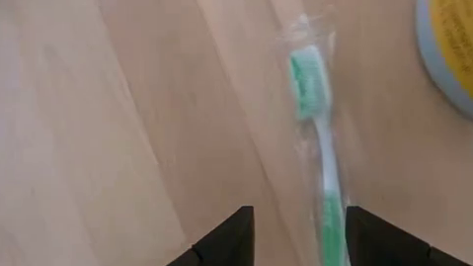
Question: Would you say the end effector should go up or down, in its camera view, to point directly at the wrapped green brush at column 332, row 227?
Answer: down

Question: How far ahead, along the approach direction, is the wrapped green brush at column 332, row 227 from the gripper fingers, in millimetres?
Answer: 32 millimetres

Question: Work out how far left or right the wrapped green brush at column 332, row 227 is from the claw. (Unit: millimetres)
Answer: right: 16 millimetres

